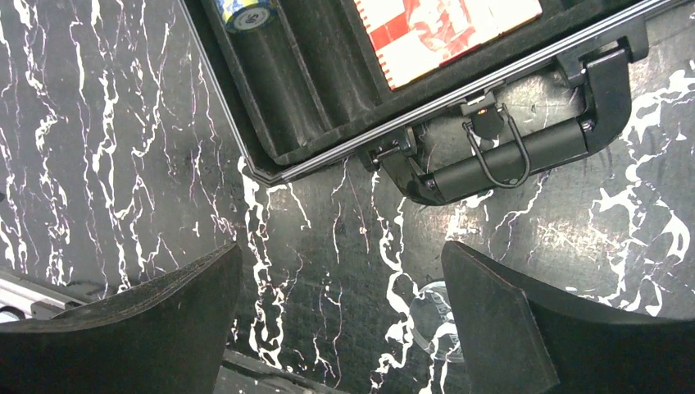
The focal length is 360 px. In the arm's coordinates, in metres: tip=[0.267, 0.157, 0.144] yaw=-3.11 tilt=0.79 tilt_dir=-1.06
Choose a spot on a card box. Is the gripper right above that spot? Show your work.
Card box: pixel (443, 28)
Going straight down, the gripper lands at: (410, 200)
Offset right in the image: about 0.021 m
Offset up in the image: about 0.106 m
Image right, in the arm's axes = (cos(yaw), sin(yaw)) = (cos(-3.11), sin(-3.11)) = (-1.000, -0.032)
Image up, in the arm's axes = (-sin(yaw), cos(yaw)) = (0.032, -1.000)
Move = offset right * image right + offset up * image up = 0.021 * (-1.000, -0.032) + 0.106 * (0.032, -1.000) = (-0.018, -0.107) m
Goal = tip + move = (0.267, 0.157) + (-0.018, -0.107) = (0.249, 0.050) m
Length of the move = sqrt((-0.018)^2 + (-0.107)^2) = 0.109 m
Lined up (within 0.02 m)? 0.109 >= 0.02, so no
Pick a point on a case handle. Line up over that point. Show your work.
Case handle: pixel (501, 164)
Going straight down, the gripper lands at: (410, 200)
Offset right in the image: about 0.057 m
Offset up in the image: about 0.027 m
Image right, in the arm's axes = (cos(yaw), sin(yaw)) = (cos(-3.11), sin(-3.11)) = (-1.000, -0.032)
Image up, in the arm's axes = (-sin(yaw), cos(yaw)) = (0.032, -1.000)
Move = offset right * image right + offset up * image up = 0.057 * (-1.000, -0.032) + 0.027 * (0.032, -1.000) = (-0.056, -0.029) m
Goal = tip + move = (0.267, 0.157) + (-0.056, -0.029) = (0.211, 0.128) m
Length of the move = sqrt((-0.056)^2 + (-0.029)^2) = 0.063 m
Lined up already (within 0.02 m)? 0.063 >= 0.02, so no
